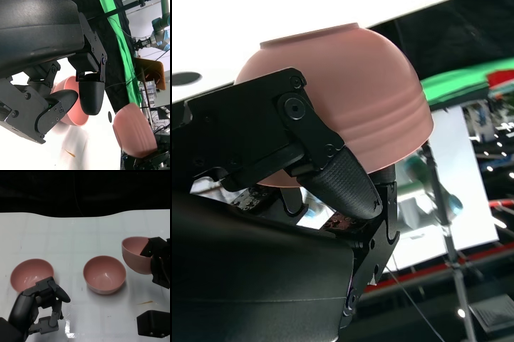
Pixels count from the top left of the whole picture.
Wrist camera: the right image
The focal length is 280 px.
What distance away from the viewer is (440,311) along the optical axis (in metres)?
3.089

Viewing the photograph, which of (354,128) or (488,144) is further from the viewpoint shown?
(488,144)

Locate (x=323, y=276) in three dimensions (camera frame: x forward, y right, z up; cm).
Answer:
(7.8, -0.5, -2.9)

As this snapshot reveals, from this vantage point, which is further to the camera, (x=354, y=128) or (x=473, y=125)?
(x=473, y=125)

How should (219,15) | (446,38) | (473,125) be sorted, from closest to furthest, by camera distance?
(219,15) < (446,38) < (473,125)

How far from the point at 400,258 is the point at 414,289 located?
1594mm

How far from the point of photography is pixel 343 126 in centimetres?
12.7

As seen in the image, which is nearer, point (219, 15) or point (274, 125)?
point (274, 125)

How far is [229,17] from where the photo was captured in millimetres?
334

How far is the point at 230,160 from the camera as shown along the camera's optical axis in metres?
0.078

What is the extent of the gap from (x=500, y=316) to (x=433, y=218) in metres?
1.960

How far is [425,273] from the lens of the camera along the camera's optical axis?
11.749ft

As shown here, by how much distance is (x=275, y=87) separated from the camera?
85 mm

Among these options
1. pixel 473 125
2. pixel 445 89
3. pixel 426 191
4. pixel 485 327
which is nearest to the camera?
pixel 445 89

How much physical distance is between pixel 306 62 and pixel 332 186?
0.219ft

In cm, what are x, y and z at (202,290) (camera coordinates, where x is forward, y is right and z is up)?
(5.7, -2.8, -2.4)

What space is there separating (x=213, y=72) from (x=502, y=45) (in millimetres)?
712

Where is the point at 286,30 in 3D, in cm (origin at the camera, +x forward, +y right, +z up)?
(40.8, -8.1, 20.2)

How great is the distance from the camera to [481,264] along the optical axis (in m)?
3.760

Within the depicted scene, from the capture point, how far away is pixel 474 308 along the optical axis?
2968 mm

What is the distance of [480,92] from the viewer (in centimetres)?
109.0

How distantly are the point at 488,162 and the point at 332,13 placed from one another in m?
5.672

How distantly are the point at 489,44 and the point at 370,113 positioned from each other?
0.777m
